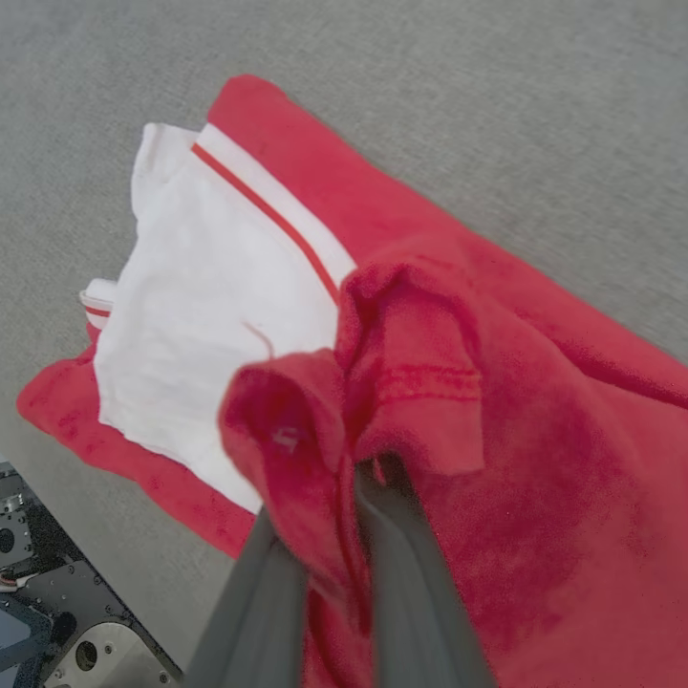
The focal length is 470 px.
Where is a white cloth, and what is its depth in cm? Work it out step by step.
Pixel: (222, 297)
Edge pixels: (176, 459), (258, 165)
Span in the image = √((258 − 176)² + (459 − 165)²) = 305 px
Physical span ≈ 12.4 cm
Depth = focal length × physical span / span in the image = 470 × 12.4 / 305 = 19.1 cm
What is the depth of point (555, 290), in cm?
16.0
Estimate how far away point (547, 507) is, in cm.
14.5
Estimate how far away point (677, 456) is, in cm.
14.3
